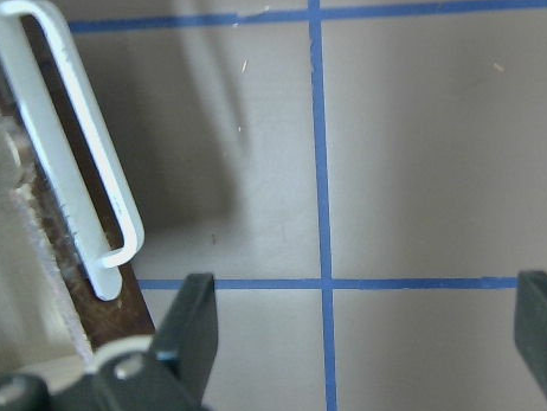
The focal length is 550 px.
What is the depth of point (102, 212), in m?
0.368
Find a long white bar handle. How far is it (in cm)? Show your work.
Position in the image: (1, 11)
Endpoints: (32, 140), (100, 112)
Span in pixels = √((100 − 32)² + (140 − 112)²) = 74 px
Real span ≈ 4.0 cm
Depth = focal length × real span ÷ span in pixels = 550 × 4.0 ÷ 74 = 29.7 cm
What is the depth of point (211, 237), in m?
0.494
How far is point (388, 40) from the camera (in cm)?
44.3
